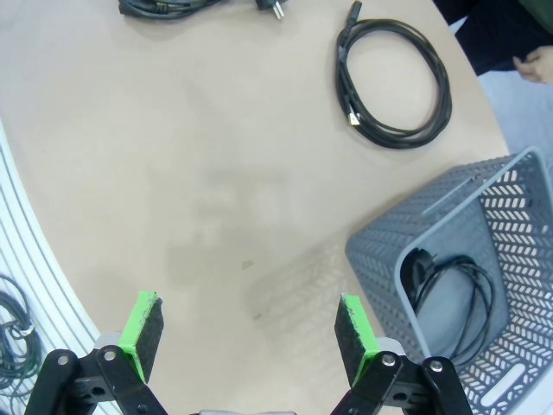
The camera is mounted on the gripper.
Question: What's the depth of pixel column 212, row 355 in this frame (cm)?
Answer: Its depth is about 32.1 cm.

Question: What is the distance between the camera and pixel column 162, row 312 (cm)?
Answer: It's 31.1 cm away.

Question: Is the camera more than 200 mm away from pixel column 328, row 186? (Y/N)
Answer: Y

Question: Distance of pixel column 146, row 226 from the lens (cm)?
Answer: Its depth is about 30.5 cm.

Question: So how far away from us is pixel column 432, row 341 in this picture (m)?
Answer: 0.361 m from the camera.

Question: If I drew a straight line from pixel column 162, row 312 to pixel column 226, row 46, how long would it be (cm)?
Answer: 29.7 cm

